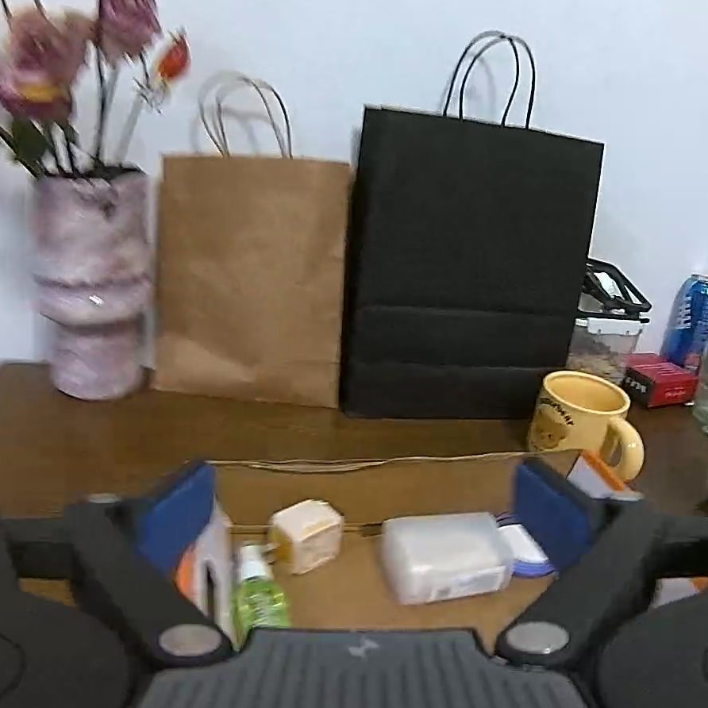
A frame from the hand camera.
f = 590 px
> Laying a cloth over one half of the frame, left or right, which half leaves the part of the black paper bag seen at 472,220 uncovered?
left
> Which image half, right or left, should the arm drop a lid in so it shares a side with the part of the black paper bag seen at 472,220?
right
